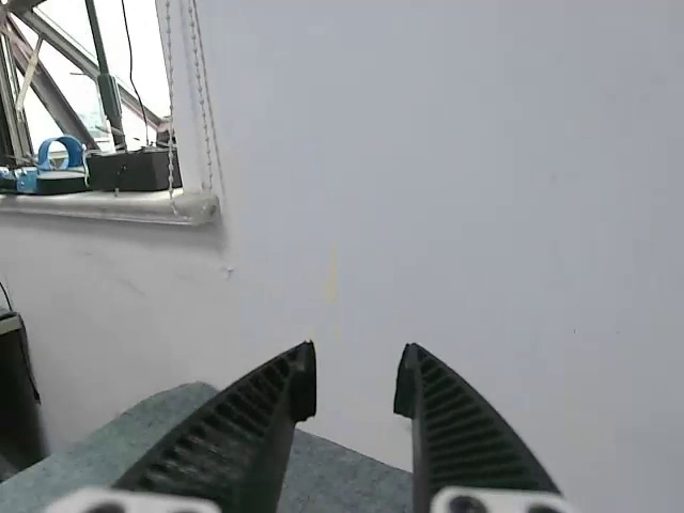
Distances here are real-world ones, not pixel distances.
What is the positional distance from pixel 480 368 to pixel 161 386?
0.486m

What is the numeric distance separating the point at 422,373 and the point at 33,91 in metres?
1.131

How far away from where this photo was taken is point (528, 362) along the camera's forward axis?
14.31 inches

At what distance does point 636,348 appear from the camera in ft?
1.040

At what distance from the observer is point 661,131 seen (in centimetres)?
27.9

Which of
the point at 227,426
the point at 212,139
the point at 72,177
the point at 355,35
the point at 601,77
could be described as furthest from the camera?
the point at 72,177

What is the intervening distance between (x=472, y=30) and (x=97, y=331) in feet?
2.306

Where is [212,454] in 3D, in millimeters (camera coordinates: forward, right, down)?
(84, -21, 35)

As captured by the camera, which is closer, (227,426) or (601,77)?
(227,426)

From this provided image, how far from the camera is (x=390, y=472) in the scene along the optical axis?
47.5 centimetres

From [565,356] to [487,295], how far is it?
6.7 centimetres

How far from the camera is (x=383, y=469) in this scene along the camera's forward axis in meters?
0.482

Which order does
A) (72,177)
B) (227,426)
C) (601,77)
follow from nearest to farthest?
1. (227,426)
2. (601,77)
3. (72,177)

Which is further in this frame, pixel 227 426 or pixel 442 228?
pixel 442 228

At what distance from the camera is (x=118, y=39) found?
0.712 m

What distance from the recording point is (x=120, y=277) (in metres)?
0.681

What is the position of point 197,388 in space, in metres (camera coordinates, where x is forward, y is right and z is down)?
(0.638, -0.183, 0.179)

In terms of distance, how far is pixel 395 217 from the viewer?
39.6 centimetres

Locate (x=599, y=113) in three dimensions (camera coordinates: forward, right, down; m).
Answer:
(0.294, 0.158, -0.084)

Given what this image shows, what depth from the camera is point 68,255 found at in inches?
29.75

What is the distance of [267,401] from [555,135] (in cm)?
28.3

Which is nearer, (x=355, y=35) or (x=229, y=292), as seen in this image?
(x=355, y=35)

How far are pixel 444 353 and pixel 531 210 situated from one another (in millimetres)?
141
